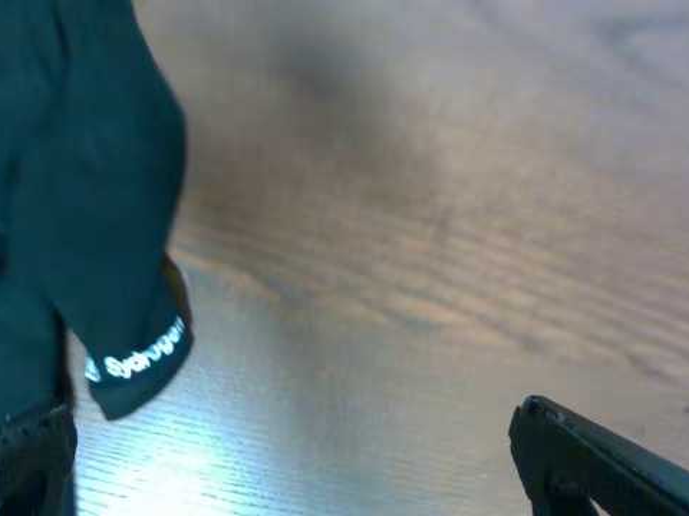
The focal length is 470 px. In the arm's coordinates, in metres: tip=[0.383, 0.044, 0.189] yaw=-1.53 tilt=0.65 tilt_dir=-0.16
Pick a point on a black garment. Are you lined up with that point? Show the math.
Black garment: at (9, 131)
Going straight down, the gripper lands at: (246, 370)
Gap right in the image ≈ -0.140 m
Gap up in the image ≈ 0.134 m
Image right, in the arm's axes = (cos(yaw), sin(yaw)) = (cos(-1.53), sin(-1.53)) = (0.041, -0.999)
Image up, in the arm's axes = (-sin(yaw), cos(yaw)) = (0.999, 0.041)
Move = gap right × image right + gap up × image up = -0.140 × (0.041, -0.999) + 0.134 × (0.999, 0.041) = (0.128, 0.145) m
Goal = tip + move = (0.383, 0.044) + (0.128, 0.145) = (0.511, 0.189) m
Distance to move = √(0.128² + 0.145²) = 0.193 m
Lined up (within 0.02 m)? 0.193 ≥ 0.02, so no
